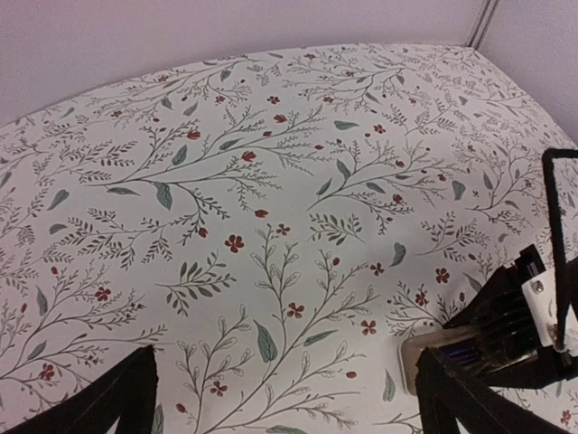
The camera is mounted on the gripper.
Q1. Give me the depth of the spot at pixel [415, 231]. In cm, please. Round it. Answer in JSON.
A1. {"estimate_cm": 29}

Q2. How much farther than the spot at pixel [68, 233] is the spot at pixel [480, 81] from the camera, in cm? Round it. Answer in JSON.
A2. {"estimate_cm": 25}

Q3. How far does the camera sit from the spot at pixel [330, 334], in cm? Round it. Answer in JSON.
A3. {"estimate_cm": 23}

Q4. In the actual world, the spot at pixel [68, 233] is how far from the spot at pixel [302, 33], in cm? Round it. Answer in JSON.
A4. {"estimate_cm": 47}

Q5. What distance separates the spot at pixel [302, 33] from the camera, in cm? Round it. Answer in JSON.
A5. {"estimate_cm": 48}

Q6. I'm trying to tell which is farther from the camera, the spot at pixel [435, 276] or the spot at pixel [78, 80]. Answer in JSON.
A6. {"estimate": "spot at pixel [78, 80]"}

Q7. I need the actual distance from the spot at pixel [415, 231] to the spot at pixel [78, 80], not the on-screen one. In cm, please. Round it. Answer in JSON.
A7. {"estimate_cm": 50}

